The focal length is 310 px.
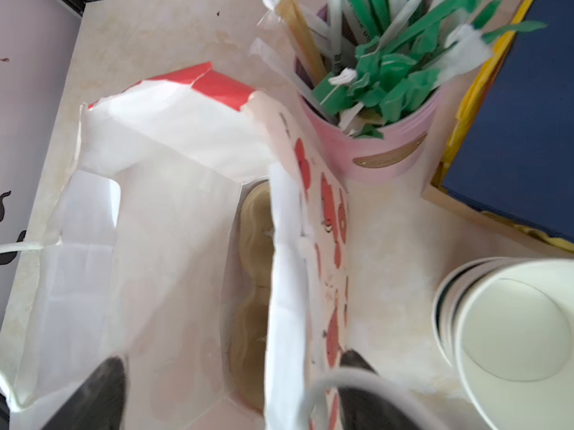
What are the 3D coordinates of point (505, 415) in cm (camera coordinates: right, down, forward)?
(11.3, 10.0, 20.0)

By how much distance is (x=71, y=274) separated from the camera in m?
0.17

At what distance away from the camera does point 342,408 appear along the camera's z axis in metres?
0.10

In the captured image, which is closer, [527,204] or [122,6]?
[527,204]

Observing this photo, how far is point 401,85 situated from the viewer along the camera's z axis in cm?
15.5

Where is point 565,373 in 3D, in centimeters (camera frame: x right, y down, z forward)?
(16.7, 9.0, 23.7)

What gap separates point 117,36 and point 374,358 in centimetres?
60.7

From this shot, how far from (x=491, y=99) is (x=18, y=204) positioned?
2.506 feet

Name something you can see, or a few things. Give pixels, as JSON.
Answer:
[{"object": "pink straw holder", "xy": [372, 144]}]

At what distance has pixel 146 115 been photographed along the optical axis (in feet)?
0.55

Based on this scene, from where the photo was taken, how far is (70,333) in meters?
0.17

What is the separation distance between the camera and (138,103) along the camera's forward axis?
15.5 centimetres

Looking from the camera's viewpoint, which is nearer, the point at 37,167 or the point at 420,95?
the point at 420,95

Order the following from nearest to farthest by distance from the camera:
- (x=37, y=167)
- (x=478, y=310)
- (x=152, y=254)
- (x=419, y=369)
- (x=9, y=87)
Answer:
(x=152, y=254)
(x=478, y=310)
(x=419, y=369)
(x=9, y=87)
(x=37, y=167)

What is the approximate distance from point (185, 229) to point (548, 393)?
0.27 meters

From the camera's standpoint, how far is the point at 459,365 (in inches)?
6.99

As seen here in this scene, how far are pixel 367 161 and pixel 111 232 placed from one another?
0.21 m

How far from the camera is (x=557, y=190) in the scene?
0.28 meters
